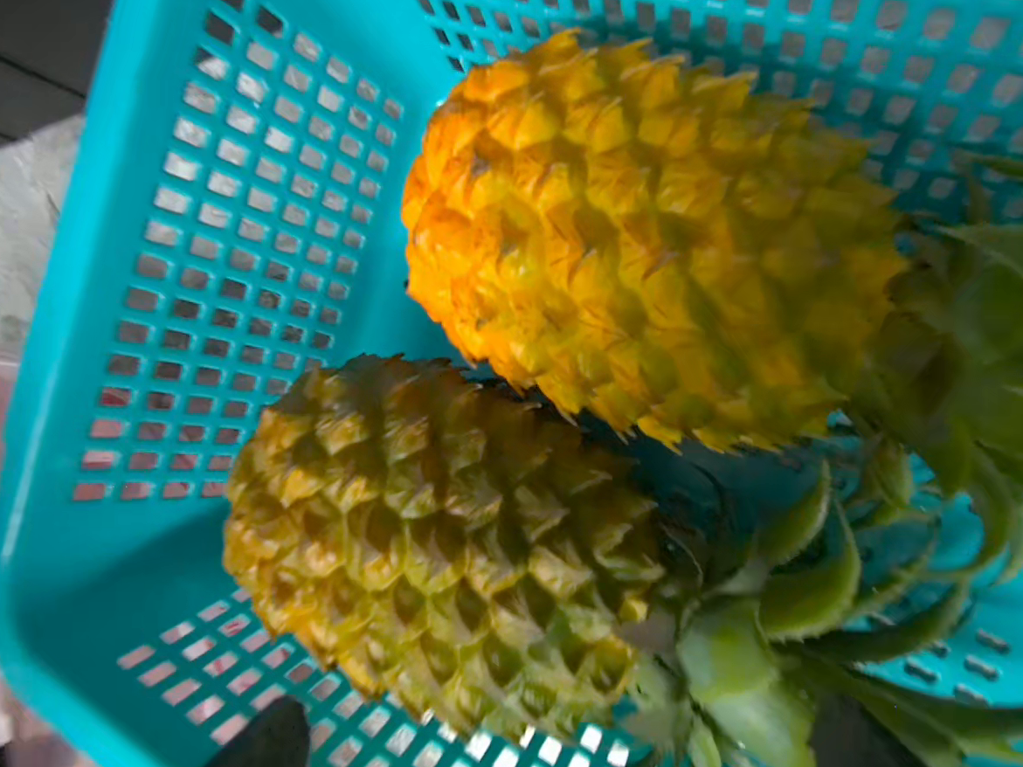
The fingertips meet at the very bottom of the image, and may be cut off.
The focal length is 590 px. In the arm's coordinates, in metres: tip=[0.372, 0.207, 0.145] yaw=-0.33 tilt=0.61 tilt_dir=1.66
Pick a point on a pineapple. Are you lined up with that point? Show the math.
Pineapple: pixel (460, 548)
Spot straight below the gripper: (631, 632)
Error right in the image ≈ -0.042 m
Error up in the image ≈ 0.020 m
Image right, in the arm's axes = (cos(yaw), sin(yaw)) = (cos(-0.33), sin(-0.33)) = (0.946, -0.324)
Image up, in the arm's axes = (-sin(yaw), cos(yaw)) = (0.324, 0.946)
Move = error right × image right + error up × image up = -0.042 × (0.946, -0.324) + 0.020 × (0.324, 0.946) = (-0.033, 0.033) m
New position = tip + move = (0.372, 0.207) + (-0.033, 0.033) = (0.339, 0.240) m
Length of the move = √((-0.033)² + 0.033²) = 0.047 m
Lined up (within 0.02 m)? 0.047 ≥ 0.02, so no
